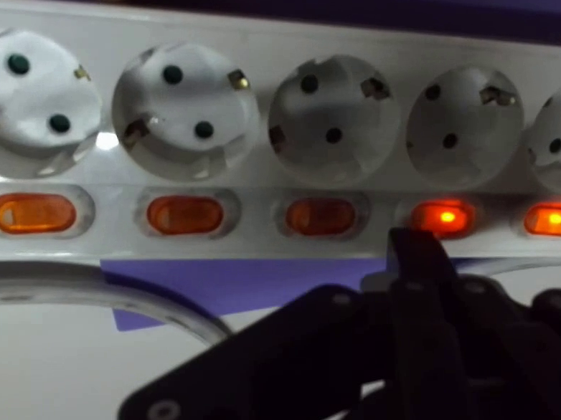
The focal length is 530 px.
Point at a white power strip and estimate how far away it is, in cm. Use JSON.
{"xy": [115, 107], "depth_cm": 14.3}
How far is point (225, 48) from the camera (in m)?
0.140
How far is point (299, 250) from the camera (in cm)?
17.1
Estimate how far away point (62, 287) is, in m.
0.188
